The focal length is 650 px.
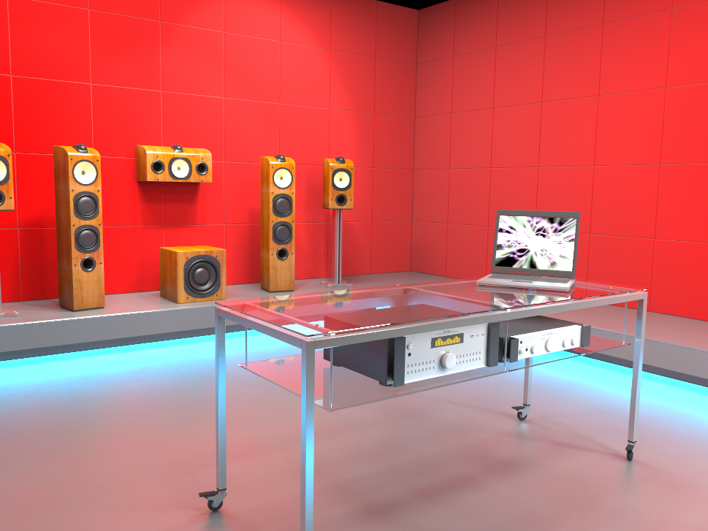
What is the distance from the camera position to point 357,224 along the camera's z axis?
602 centimetres

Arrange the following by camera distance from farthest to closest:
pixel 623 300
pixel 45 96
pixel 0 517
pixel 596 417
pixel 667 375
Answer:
pixel 45 96
pixel 667 375
pixel 596 417
pixel 623 300
pixel 0 517

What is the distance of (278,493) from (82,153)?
8.99 feet

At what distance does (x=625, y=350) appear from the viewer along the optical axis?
3.75 meters

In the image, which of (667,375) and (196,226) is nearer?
(667,375)

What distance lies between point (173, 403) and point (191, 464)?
737 mm

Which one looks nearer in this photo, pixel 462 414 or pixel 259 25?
pixel 462 414

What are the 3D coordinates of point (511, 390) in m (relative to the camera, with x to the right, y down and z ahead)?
(0.84, 0.67, 3.45)

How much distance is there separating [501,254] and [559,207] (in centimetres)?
251

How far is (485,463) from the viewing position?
8.26 ft

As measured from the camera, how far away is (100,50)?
14.9 feet

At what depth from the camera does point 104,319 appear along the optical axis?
3.98 m

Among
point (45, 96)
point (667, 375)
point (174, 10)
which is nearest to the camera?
point (667, 375)

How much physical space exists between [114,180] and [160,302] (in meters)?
0.98

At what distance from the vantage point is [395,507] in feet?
7.05

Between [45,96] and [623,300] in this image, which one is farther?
[45,96]

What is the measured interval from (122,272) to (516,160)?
10.6 feet

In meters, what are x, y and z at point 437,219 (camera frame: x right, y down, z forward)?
(0.79, -0.43, 6.11)

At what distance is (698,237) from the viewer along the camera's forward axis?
416 centimetres

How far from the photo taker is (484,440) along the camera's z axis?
275 centimetres

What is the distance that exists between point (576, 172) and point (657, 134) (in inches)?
25.8

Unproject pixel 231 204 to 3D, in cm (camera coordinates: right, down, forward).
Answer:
(-99, -49, 525)

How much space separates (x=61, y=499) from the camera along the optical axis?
217 centimetres
